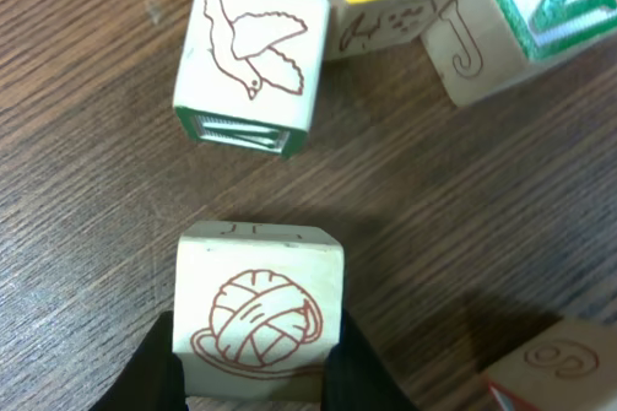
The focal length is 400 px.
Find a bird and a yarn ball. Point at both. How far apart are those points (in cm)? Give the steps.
Bird: pixel (253, 44), depth: about 8.3 cm
Yarn ball: pixel (259, 319), depth: about 7.5 cm
Gap in the image plane: about 5.5 cm
Depth gap = 8.3 - 7.5 = 0.8 cm
Distance = sqrt(gap in the image plane^2 + depth gap^2) = sqrt(5.5^2 + 0.8^2) = 5.6 cm
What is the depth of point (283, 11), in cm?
8.4
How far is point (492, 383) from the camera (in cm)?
10.2
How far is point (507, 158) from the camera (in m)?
0.11
